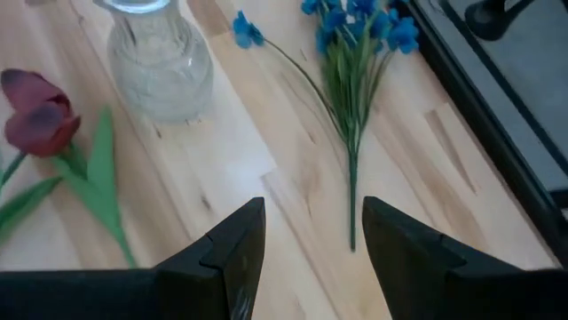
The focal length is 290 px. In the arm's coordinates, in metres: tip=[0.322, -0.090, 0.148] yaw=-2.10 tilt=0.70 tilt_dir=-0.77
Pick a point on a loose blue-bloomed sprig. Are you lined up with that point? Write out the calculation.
Loose blue-bloomed sprig: pixel (356, 53)
Going straight down, the gripper lands at: (265, 236)
Error right in the image ≈ 0.082 m
Error up in the image ≈ 0.175 m
Image right, in the arm's axes = (cos(yaw), sin(yaw)) = (cos(-2.10), sin(-2.10)) = (-0.505, -0.863)
Image up, in the arm's axes = (-sin(yaw), cos(yaw)) = (0.863, -0.505)
Move = error right * image right + error up * image up = 0.082 * (-0.505, -0.863) + 0.175 * (0.863, -0.505) = (0.110, -0.159) m
Goal = tip + move = (0.322, -0.090) + (0.110, -0.159) = (0.432, -0.249) m
Length of the move = sqrt(0.110^2 + (-0.159)^2) = 0.193 m
Lined up (within 0.02 m)? 0.193 >= 0.02, so no
